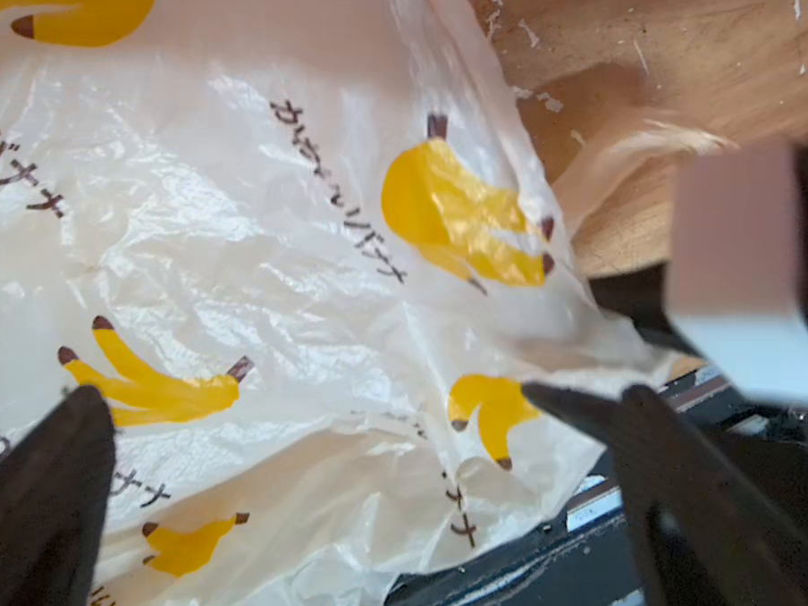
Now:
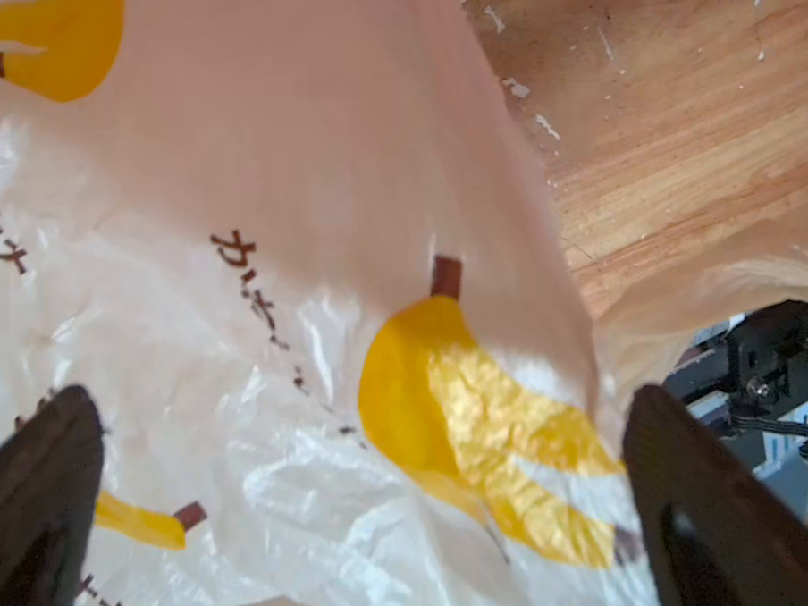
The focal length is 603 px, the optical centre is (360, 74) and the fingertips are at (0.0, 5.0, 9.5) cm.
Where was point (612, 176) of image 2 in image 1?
[649, 192]
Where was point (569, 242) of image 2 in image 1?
[602, 258]
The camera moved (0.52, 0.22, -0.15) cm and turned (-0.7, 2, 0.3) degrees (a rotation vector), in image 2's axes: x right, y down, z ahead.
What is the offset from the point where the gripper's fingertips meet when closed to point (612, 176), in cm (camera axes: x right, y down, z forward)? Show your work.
Match in image 1: (649, 192)
Lens distortion: small
Without the rotation = (649, 192) rotated by (0.7, -2, -0.3) degrees = (623, 181)
Disparity in x = 623 - 612 = 11 px
Pixels from centre = 623 - 360 = 263 px
Depth = (focal length * move right - pixels from centre * move ahead) / disparity = (603 * 0.52 - 263 * (-0.15)) / 11 = (313.56 - (-39.45)) / 11 = 353.01 / 11 = 32.1 cm
Right of the camera: about 13.4 cm
Down from the camera: about 5.1 cm
From the fingertips = (right, down, depth) - fingertips = (13.4, 5.1, 32.1) - (0.0, 5.0, 9.5) = (13.4, 0.1, 22.6) cm
Between the fingers? no
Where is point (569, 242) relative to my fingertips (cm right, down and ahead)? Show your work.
Match in image 1: (602, 258)
Lens distortion: small
Without the rotation = (602, 258) rotated by (0.7, -2, -0.3) degrees = (578, 246)
Disparity in x = 578 - 569 = 9 px, too small to triangulate
Depth: about 32.4 cm
Right of the camera: about 11.2 cm
Down from the camera: about 8.5 cm
From the fingertips = (right, down, depth) - fingertips = (11.2, 8.5, 32.4) - (0.0, 5.0, 9.5) = (11.2, 3.5, 22.9) cm
Between the fingers? no
